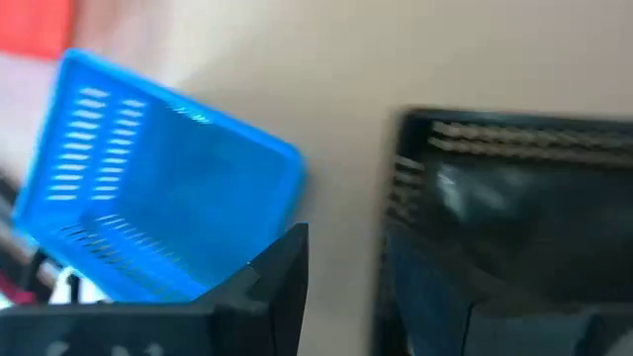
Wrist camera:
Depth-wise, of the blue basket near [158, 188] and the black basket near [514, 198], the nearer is the black basket.
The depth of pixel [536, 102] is 19 cm.
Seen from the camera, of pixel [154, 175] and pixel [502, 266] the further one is pixel [154, 175].
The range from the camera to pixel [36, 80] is 26 cm.
